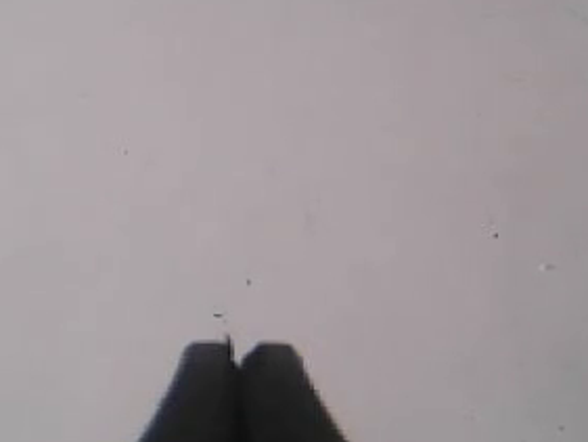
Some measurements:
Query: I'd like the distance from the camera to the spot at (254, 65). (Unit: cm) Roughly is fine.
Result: 41 centimetres
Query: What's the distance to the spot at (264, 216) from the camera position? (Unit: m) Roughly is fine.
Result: 0.34 metres
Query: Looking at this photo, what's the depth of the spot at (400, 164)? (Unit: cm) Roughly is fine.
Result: 35 centimetres
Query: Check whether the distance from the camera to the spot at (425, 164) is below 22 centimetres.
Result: no
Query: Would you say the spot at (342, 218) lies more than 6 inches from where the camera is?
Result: yes
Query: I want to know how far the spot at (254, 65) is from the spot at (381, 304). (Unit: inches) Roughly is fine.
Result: 6 inches
